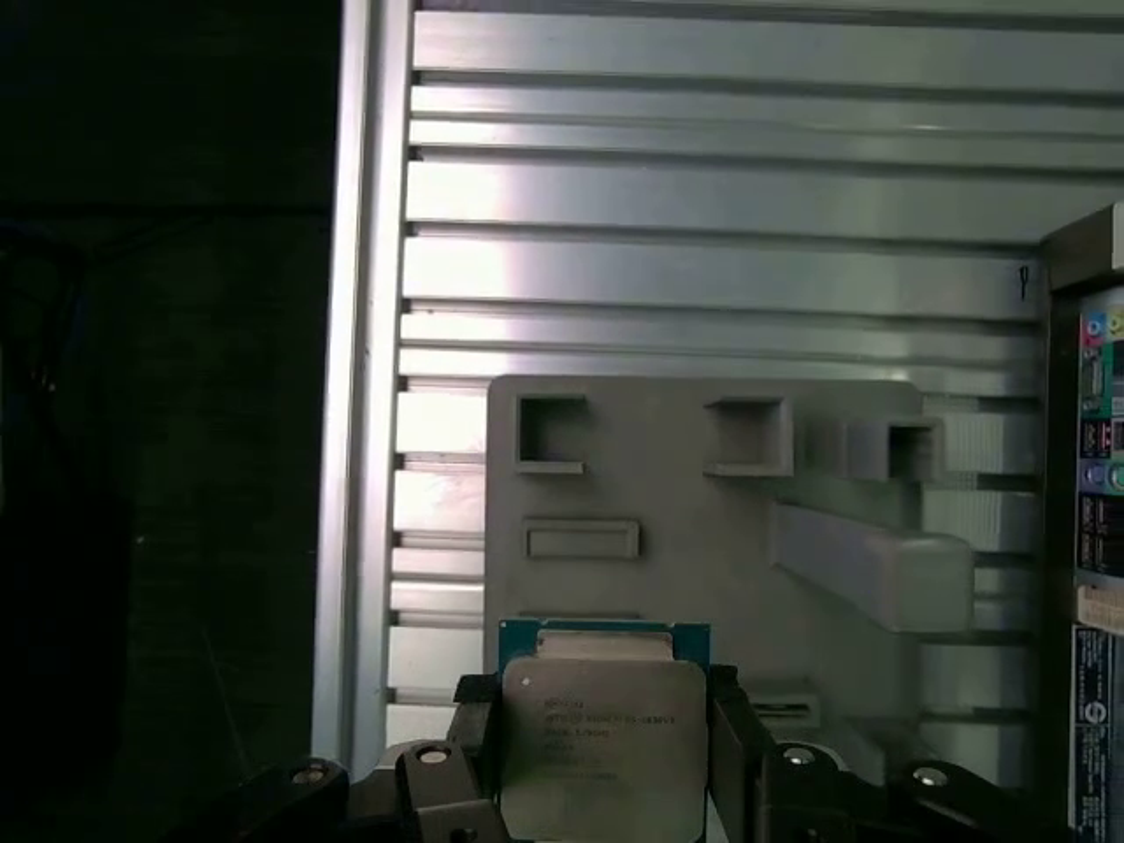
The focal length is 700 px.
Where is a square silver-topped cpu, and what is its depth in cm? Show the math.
Pixel: (606, 733)
Edge pixels: (510, 748), (707, 752)
Size in pixels = √((707 − 510)² + (752 − 748)²) = 197 px
Physical size ≈ 4.1 cm
Distance from the camera = focal length × physical size / size in pixels = 700 × 4.1 / 197 = 14.6 cm
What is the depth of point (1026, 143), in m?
0.356
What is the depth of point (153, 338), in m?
1.200
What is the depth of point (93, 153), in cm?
120.6
